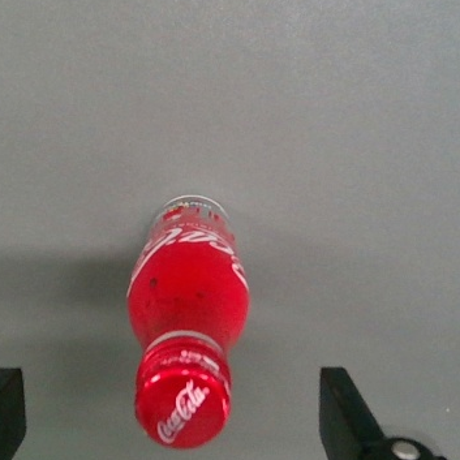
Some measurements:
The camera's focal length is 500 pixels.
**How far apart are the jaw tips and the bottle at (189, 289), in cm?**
Close to 3.0 cm.

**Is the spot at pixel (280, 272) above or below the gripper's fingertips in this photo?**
In the photo, the spot at pixel (280, 272) is above the gripper's fingertips.

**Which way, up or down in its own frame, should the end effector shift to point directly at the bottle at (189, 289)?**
Move up.

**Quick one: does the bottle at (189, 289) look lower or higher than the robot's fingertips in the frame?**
The bottle at (189, 289) is higher in the frame.

